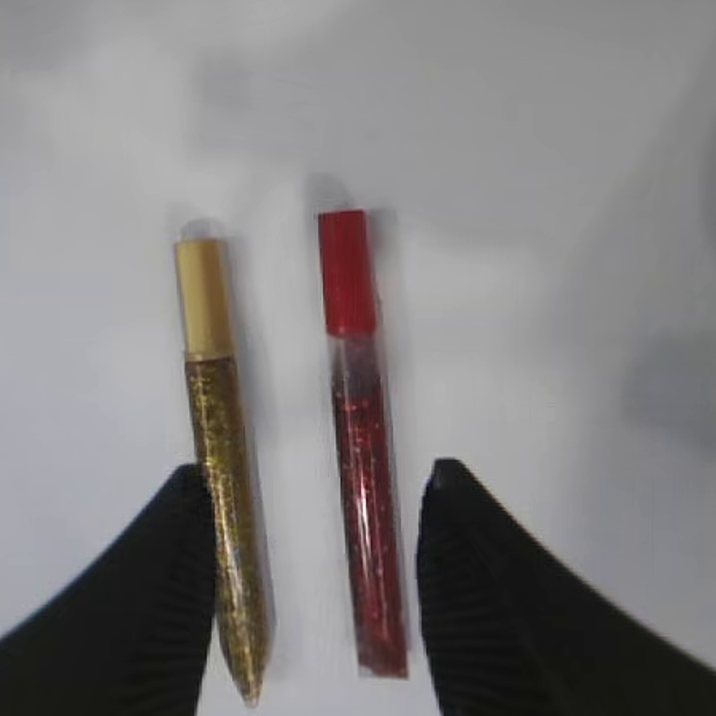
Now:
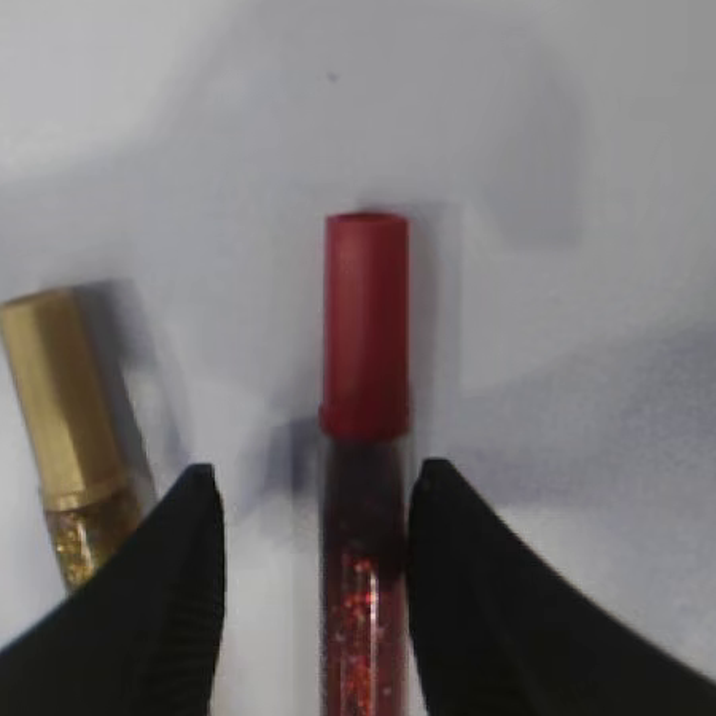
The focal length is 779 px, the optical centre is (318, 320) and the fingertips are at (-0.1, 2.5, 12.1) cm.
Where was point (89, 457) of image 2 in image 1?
[216, 333]
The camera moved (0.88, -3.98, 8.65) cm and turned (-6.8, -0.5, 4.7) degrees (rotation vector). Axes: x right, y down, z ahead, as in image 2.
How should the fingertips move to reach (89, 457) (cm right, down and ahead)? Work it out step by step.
Match in image 1: (216, 333)
Lens distortion: small
Corrected for the turn = (216, 333) rotated by (6.8, 0.5, -4.7) degrees = (220, 249)
Disparity in y = 249 - 457 = -208 px
Pixels from centre = 249 - 320 = -71 px
Depth = (focal length * move down - pixels from centre * move ahead) / disparity = (779 * (-3.98) - (-71) * 8.65) / (-208) = (-3100.42 - (-614.15)) / (-208) = -2486.27 / (-208) = 12.0 cm
Right of the camera = (x - centre x) * depth / focal length = (89 - 318) * 12.0 / 779 = -3.5 cm
Down from the camera = (y - centre y) * depth / focal length = (457 - 320) * 12.0 / 779 = 2.1 cm
Offset = (right, down, depth) - fingertips = (-3.5, 2.1, 12.0) - (-0.1, 2.5, 12.1) = (-3.4, -0.4, -0.1) cm
Would closing now pinch that exact spot? maybe
